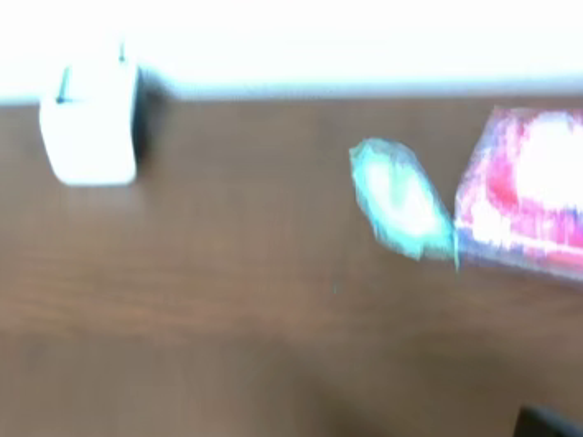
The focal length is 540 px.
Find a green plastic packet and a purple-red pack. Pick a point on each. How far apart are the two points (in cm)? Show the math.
Green plastic packet: at (401, 205), depth ≈ 43.1 cm
Purple-red pack: at (550, 213), depth ≈ 38.3 cm
Gap in the image plane ≈ 9.4 cm
Depth gap = 43.1 − 38.3 = 4.8 cm
Straight-line distance = √(gap in the image plane² + depth gap²) = √(9.4² + 4.8²) = 10.6 cm
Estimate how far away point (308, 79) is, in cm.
61.3
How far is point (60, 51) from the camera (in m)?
0.623
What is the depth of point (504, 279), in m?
0.409
